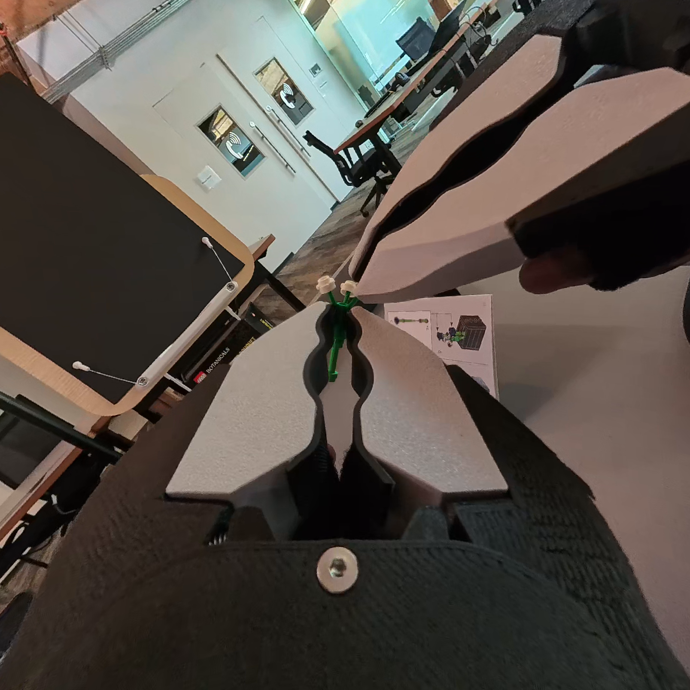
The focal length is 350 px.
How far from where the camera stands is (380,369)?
0.307ft

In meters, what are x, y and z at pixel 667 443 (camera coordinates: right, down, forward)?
(0.171, 0.051, 0.187)

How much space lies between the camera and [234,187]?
4512 mm

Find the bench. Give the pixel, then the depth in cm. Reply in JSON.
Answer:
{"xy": [598, 433], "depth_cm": 21.3}

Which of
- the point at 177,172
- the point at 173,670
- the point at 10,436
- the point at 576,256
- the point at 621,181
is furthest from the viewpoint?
the point at 177,172

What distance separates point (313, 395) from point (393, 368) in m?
0.023

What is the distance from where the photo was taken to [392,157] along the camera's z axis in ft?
8.091

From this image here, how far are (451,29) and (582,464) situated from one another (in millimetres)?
3039

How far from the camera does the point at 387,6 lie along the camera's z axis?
4562 millimetres

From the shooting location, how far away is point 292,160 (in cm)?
484.3

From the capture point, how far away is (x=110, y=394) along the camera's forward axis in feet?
1.619

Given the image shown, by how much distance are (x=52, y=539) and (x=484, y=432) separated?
15.322 ft

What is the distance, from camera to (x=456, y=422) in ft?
0.256

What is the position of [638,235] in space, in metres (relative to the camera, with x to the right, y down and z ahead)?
(0.067, -0.025, 0.079)

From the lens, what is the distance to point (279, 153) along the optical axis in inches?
186.89

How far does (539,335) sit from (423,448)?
261mm

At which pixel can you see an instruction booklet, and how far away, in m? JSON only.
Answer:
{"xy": [460, 330], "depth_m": 0.264}

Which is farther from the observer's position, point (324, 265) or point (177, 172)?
point (177, 172)

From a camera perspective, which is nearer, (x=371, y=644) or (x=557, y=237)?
(x=371, y=644)
